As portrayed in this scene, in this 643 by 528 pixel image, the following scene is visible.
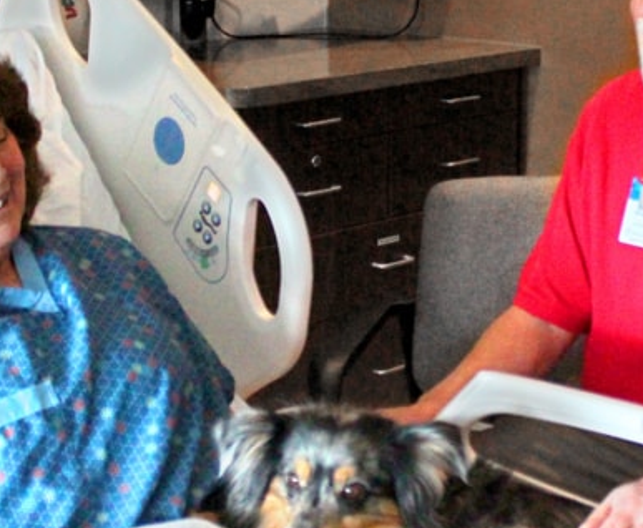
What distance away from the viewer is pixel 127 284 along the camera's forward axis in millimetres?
2079

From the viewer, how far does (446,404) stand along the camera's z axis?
7.00 feet

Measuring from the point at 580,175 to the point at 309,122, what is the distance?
1.29 metres

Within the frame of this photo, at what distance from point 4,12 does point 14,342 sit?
1.01 metres

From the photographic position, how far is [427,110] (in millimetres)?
3896

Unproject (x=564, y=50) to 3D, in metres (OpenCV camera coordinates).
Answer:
(0.61, -0.54, 4.06)

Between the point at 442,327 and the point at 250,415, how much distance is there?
3.20 feet

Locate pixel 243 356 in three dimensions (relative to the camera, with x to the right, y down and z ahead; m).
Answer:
(-0.12, 0.14, 2.42)

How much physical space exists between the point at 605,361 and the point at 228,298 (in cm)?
57

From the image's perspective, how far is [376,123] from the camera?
3.77 m

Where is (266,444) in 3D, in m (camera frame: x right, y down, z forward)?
(-0.06, 0.19, 1.73)

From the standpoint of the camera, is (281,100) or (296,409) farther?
(281,100)

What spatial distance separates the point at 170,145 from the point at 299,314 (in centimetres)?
36

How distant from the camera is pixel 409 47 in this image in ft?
13.6

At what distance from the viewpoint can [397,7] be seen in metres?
4.37

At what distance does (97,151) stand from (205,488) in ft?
2.65

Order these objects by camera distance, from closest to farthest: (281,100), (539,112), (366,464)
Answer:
(366,464) → (281,100) → (539,112)

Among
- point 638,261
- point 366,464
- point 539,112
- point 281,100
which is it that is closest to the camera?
point 366,464

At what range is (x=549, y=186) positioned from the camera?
2.64m

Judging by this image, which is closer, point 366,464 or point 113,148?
point 366,464

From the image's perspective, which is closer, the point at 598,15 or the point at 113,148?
the point at 113,148

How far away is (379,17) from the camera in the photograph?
440cm

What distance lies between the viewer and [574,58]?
404 centimetres
